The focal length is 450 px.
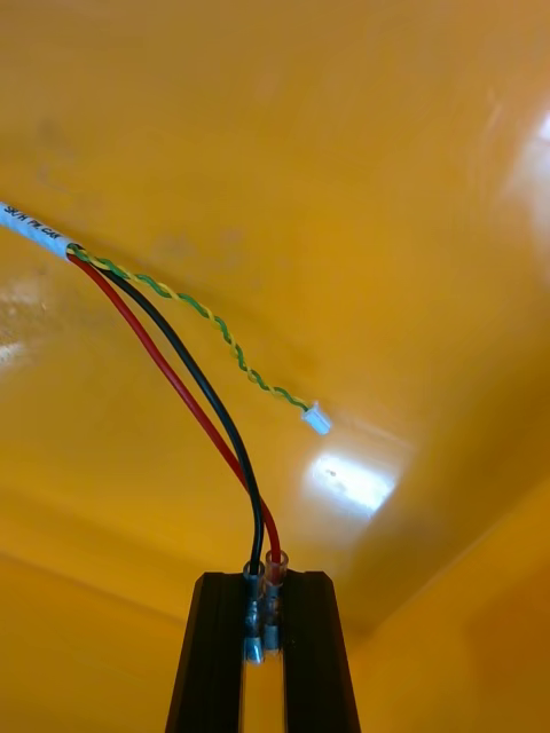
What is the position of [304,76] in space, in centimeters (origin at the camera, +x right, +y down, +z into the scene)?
(0.9, -6.4, 9.9)

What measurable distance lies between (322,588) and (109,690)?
0.13 m

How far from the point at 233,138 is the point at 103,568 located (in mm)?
175

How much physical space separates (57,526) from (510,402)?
172mm

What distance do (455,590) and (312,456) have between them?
77 millimetres

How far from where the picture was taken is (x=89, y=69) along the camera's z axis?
0.10m

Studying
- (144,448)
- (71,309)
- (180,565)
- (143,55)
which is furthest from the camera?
(180,565)

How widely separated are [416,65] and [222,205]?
0.05 metres

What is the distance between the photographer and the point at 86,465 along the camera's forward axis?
0.16m

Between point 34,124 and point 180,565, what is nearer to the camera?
point 34,124

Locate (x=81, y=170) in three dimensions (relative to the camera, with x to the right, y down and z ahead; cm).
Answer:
(-4.6, -4.9, 11.2)

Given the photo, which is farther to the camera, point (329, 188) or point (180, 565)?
point (180, 565)

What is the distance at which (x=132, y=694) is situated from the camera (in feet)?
0.57

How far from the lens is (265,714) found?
0.613 ft

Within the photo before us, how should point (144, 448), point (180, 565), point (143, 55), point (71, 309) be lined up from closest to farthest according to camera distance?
point (143, 55)
point (71, 309)
point (144, 448)
point (180, 565)

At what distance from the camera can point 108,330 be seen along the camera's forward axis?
134mm

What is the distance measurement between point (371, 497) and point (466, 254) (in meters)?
0.09

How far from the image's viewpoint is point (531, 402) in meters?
0.14

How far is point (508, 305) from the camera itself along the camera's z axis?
121 millimetres

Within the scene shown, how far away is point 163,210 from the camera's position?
0.12 m

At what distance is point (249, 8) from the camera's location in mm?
94

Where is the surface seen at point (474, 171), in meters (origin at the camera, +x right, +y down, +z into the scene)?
(0.050, -0.046, 0.106)

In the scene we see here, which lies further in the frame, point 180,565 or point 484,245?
point 180,565
